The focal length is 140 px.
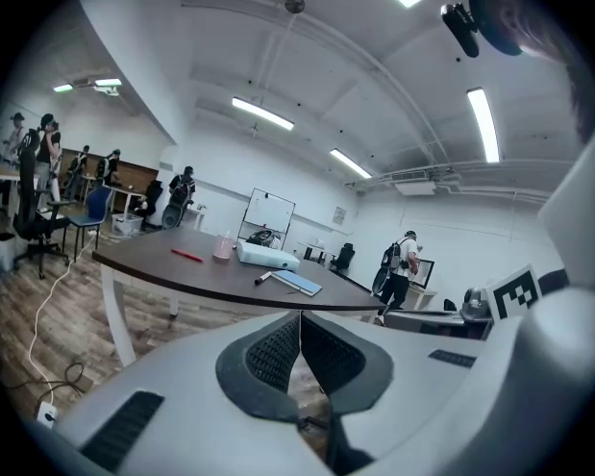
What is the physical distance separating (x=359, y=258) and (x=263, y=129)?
14.978 ft

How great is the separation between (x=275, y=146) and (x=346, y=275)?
14.757ft

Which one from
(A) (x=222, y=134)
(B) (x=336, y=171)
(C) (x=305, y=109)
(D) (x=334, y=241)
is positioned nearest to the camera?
(C) (x=305, y=109)

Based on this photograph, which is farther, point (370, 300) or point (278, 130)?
point (278, 130)

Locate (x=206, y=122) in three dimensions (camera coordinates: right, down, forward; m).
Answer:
(-2.337, -2.963, 2.784)

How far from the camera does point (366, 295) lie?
2.473 feet

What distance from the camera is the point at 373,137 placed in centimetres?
257.8

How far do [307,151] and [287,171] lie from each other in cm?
77.4

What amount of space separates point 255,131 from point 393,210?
13.744 feet

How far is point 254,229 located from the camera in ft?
12.143

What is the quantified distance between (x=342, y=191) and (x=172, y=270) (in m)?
5.010

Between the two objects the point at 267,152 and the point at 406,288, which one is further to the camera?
the point at 267,152

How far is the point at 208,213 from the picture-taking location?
129.68 inches

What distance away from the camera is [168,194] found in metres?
2.763

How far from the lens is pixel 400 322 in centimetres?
14.4

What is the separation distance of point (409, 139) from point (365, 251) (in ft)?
10.411

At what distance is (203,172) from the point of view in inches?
119.72

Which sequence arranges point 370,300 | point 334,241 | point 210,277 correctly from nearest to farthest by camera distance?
point 210,277 < point 370,300 < point 334,241

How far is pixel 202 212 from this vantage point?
3146 millimetres

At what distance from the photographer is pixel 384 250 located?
12.046ft

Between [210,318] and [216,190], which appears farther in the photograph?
[216,190]

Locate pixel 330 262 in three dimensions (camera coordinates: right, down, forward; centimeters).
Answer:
(110.1, 81.2, 477.3)

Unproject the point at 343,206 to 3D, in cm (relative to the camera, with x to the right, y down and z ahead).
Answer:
(157.2, -108.9, 476.6)
